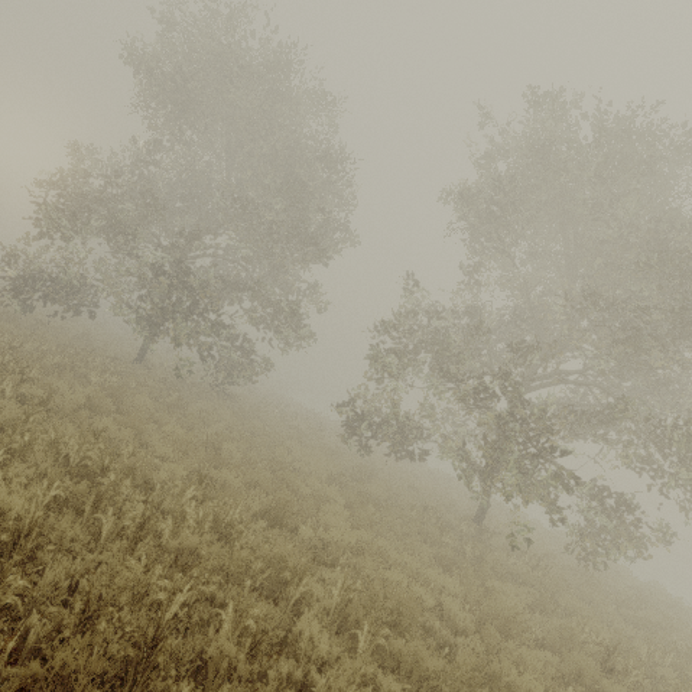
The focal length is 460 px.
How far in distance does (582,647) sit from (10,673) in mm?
8329

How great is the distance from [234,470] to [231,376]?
10.7m

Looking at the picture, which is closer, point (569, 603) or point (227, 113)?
point (569, 603)

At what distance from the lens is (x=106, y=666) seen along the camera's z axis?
11.8 feet

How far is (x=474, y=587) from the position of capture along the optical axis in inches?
317

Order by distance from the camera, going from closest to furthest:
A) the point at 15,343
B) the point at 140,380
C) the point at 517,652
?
the point at 517,652 → the point at 15,343 → the point at 140,380

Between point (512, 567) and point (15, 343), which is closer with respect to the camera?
point (512, 567)

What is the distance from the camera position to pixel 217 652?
3.88 m

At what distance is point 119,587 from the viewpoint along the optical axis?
4.41 meters

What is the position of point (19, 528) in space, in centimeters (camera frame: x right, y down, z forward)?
(-286, 161, 414)

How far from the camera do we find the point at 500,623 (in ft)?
23.2

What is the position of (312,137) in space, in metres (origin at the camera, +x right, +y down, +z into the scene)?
(-1.41, -9.12, 20.59)

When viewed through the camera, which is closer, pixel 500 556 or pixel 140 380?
pixel 500 556

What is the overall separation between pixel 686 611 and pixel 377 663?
18.3 metres

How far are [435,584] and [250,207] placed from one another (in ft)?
49.1

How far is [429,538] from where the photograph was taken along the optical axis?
11.1 meters

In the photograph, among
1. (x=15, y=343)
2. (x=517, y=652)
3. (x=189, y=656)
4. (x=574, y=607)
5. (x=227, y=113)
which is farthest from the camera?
(x=227, y=113)

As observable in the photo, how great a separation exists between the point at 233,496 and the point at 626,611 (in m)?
11.3

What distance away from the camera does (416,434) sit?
15.5 meters

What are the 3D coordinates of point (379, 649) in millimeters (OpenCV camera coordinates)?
(393, 3506, 5247)

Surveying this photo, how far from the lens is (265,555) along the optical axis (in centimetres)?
607

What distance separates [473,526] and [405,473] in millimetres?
6513
